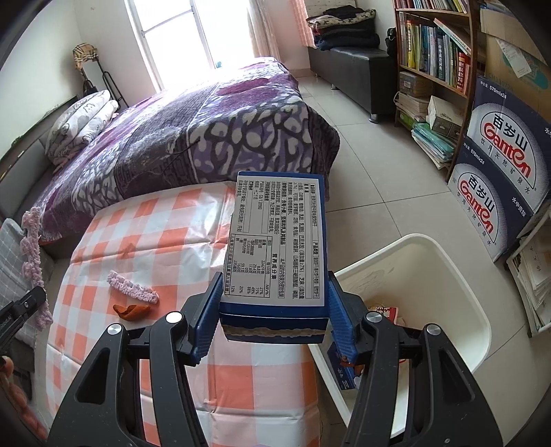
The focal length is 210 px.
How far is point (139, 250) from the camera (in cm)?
33.1
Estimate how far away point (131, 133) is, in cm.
55.6
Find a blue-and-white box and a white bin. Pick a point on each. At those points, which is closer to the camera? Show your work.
Blue-and-white box: at (274, 297), depth ≈ 10.1 cm
White bin: at (412, 275), depth ≈ 30.3 cm
Compare the depths: 10.1 < 30.3
Answer: blue-and-white box
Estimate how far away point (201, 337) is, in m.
0.071
